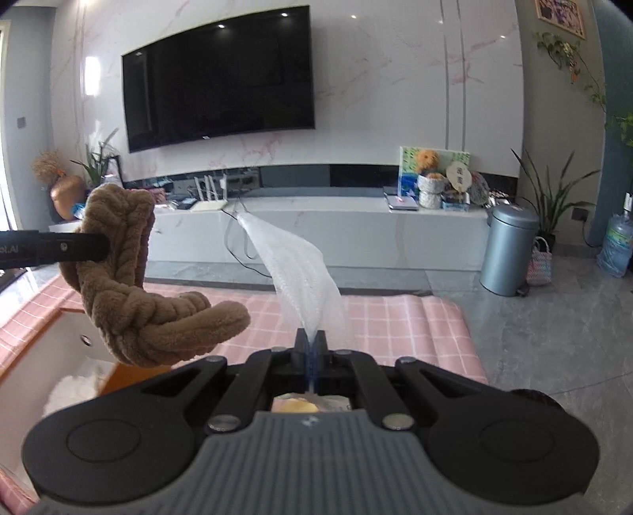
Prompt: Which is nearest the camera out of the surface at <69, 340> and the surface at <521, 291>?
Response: the surface at <69, 340>

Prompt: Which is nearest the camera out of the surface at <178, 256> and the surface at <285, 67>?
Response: the surface at <285, 67>

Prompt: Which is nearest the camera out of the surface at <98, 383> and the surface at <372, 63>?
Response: the surface at <98, 383>

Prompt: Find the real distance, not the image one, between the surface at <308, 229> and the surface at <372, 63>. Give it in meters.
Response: 0.94 metres

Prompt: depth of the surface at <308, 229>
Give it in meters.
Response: 1.45 metres

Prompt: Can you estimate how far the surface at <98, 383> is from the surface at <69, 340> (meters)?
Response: 0.10 metres

